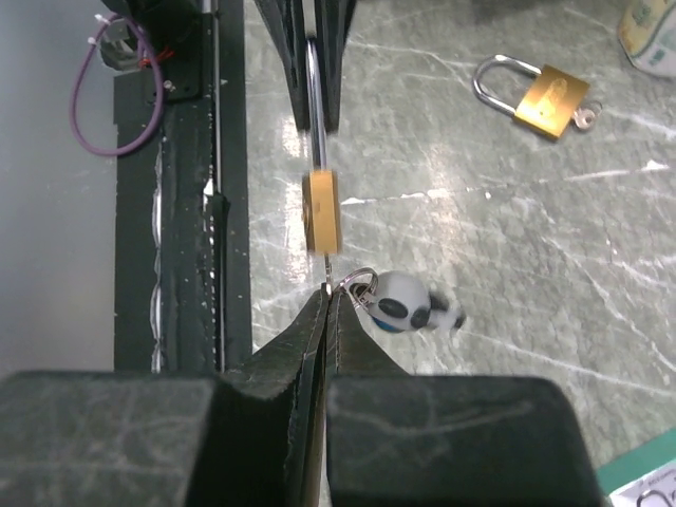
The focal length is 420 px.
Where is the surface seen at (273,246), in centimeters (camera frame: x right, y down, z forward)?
(-7.8, -0.5, 44.7)

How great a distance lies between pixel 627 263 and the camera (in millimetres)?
393

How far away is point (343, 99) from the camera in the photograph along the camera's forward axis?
467mm

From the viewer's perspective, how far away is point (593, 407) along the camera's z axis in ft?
1.23

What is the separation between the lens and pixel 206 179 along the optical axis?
0.47 metres

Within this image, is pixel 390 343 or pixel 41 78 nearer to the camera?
pixel 390 343

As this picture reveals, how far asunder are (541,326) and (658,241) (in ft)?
0.46

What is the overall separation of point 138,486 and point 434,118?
1.514ft

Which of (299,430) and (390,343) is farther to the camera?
(390,343)

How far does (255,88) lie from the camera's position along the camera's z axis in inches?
19.15

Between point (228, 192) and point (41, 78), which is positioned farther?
point (41, 78)

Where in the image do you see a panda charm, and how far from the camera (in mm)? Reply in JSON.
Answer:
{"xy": [407, 306], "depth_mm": 157}

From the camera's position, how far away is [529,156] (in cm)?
42.5

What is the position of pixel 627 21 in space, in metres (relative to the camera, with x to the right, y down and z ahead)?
(0.286, -0.233, 0.417)

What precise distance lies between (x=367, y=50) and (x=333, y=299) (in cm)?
42.1

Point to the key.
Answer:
[330, 277]

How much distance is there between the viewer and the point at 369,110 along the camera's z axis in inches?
18.13

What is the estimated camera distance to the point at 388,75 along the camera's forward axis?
0.47m

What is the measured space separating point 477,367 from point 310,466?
1.163 ft
